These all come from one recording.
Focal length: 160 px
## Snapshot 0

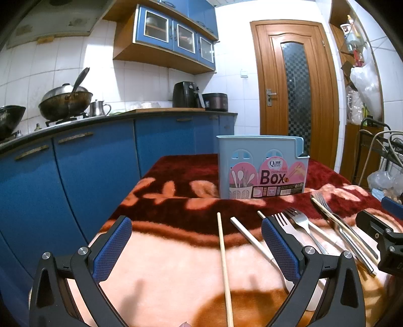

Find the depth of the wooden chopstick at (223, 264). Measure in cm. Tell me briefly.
Close to 14.3 centimeters.
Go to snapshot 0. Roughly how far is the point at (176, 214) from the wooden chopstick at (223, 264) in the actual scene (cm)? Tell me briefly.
Estimated: 11.5 centimeters.
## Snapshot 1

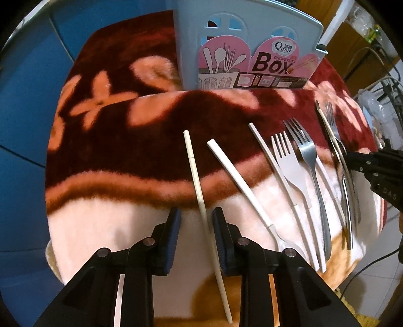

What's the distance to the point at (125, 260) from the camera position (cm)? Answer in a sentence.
Its depth is about 6.4 centimeters.
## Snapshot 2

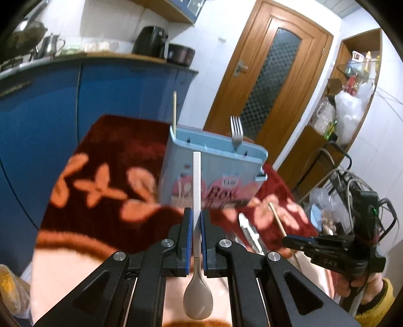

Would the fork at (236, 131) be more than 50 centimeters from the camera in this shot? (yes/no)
No
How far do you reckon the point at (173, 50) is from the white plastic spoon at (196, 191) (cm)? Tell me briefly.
Around 144.0 centimeters, point to point.
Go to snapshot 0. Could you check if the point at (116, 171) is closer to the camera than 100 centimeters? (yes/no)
Yes
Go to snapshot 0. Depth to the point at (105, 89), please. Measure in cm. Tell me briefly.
About 88.7 centimeters from the camera.
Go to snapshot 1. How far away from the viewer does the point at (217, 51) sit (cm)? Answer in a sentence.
I'd say 10.7 centimeters.
